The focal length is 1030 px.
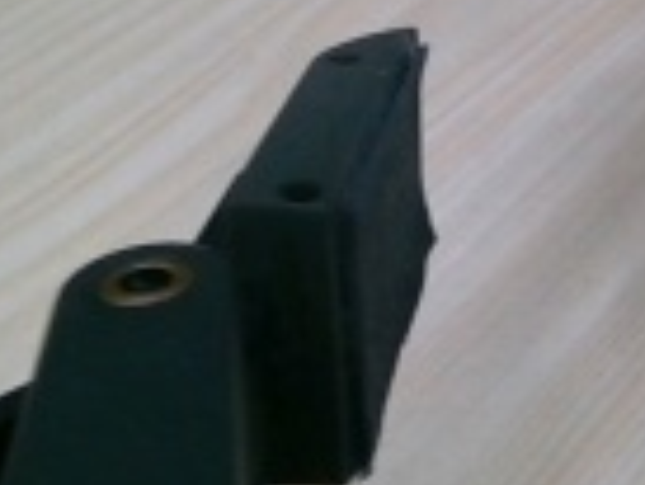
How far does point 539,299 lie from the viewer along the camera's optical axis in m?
0.215

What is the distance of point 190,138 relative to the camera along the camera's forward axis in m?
0.246

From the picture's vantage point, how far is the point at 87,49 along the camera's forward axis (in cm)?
26.3

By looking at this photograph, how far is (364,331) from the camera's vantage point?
7.9 centimetres

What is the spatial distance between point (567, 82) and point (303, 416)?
0.181 metres

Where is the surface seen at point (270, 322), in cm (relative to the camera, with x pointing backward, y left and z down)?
(-8.0, 0.3, 0.6)

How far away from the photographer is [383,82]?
8.7 centimetres

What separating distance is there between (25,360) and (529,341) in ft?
0.322

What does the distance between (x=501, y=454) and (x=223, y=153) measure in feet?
0.307

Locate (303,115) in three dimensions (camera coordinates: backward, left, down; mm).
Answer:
(-86, 1, -11)

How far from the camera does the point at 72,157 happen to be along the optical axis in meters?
0.245

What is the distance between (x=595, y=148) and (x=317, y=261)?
171 millimetres

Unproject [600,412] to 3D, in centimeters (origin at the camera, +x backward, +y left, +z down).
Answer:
(-20.1, -5.5, 3.4)

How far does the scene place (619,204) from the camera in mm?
225

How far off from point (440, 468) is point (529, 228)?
2.23 inches

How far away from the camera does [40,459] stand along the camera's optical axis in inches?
2.38

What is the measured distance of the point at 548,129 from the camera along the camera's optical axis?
0.238 metres
